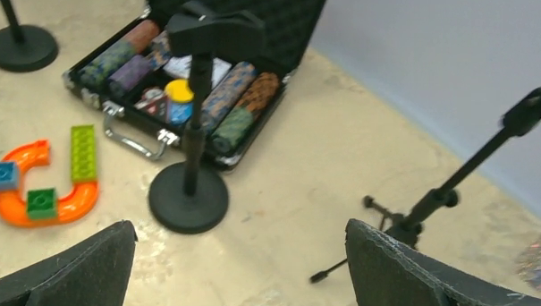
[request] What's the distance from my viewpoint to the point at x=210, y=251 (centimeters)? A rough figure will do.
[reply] 49cm
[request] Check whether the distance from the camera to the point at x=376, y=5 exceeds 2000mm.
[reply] No
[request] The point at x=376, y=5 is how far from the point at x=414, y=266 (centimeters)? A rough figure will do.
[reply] 69cm
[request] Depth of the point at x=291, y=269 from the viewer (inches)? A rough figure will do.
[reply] 19in
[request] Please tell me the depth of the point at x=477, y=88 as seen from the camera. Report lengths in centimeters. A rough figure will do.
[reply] 65cm
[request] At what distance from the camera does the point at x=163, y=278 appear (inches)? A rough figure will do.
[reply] 18in
